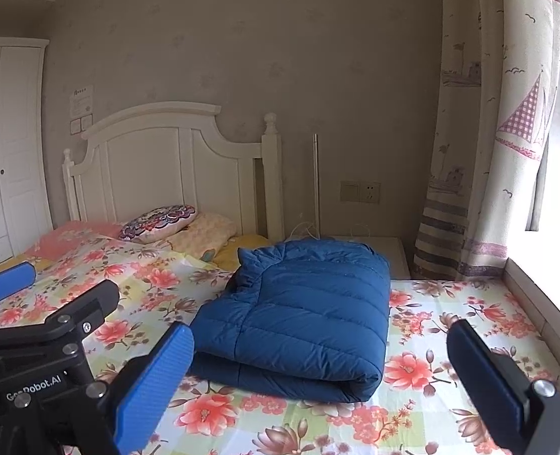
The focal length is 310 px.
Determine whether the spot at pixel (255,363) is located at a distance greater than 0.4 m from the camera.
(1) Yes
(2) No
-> (2)
